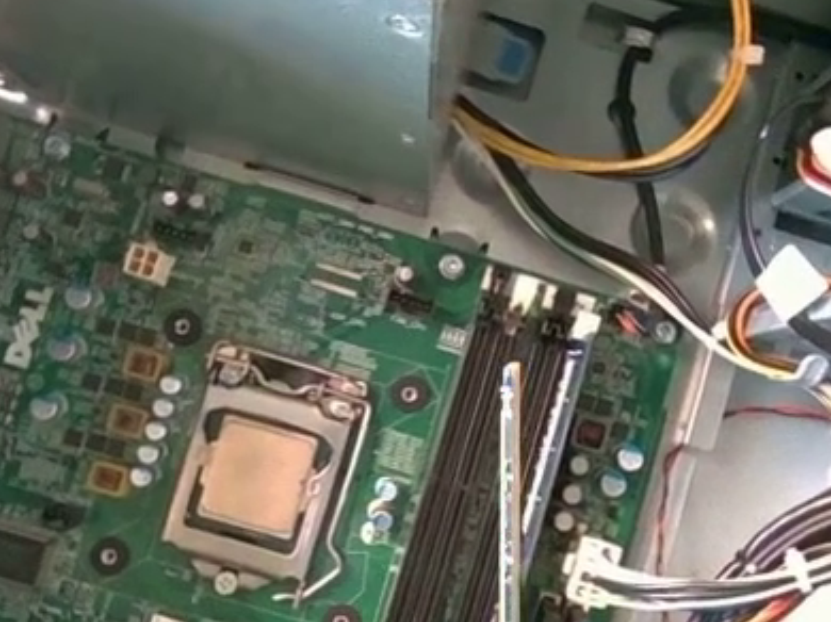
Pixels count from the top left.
Picture the camera frozen in place: which way must the CPU socket move to reach the horizontal centre of the image?
A) left B) right
Answer: B
Does the CPU socket measure narrower than 6.6 cm?
A) No B) Yes
Answer: B
